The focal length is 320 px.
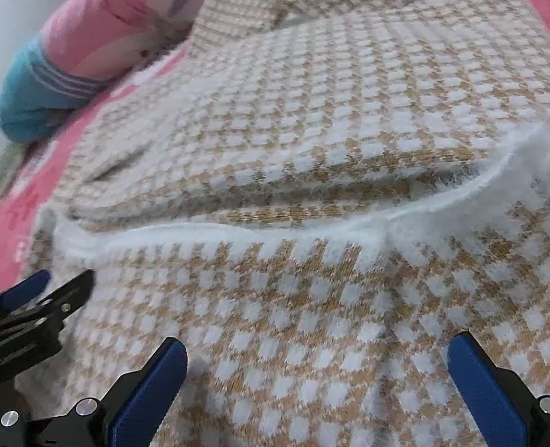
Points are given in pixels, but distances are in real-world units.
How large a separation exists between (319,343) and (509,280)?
66mm

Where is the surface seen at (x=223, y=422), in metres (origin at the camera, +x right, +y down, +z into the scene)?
(-0.020, 0.069, 0.096)

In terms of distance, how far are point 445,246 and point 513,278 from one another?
0.03m

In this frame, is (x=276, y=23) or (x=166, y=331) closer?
(x=166, y=331)

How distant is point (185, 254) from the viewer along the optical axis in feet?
0.43

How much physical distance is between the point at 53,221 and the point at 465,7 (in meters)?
0.38

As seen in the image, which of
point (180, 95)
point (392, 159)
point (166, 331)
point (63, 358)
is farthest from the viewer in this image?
point (180, 95)

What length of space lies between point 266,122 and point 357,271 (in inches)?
3.16

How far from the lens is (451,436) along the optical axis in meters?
0.07

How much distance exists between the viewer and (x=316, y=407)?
8.5 centimetres

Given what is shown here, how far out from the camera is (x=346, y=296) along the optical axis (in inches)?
4.07

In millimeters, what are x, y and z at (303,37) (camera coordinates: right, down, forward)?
(15, -124, 188)

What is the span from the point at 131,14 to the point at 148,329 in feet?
1.97

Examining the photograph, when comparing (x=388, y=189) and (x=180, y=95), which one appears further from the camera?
(x=180, y=95)

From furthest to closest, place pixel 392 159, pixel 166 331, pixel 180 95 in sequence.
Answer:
1. pixel 180 95
2. pixel 166 331
3. pixel 392 159

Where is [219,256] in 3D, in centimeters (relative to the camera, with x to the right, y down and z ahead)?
(-2.2, 1.2, 12.3)

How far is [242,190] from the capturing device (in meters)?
0.13

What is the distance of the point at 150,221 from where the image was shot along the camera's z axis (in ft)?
0.54

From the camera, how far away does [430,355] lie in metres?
0.09

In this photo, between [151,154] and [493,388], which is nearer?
[493,388]

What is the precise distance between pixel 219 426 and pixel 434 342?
0.262ft

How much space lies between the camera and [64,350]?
6.09 inches

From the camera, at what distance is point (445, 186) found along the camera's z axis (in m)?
0.10
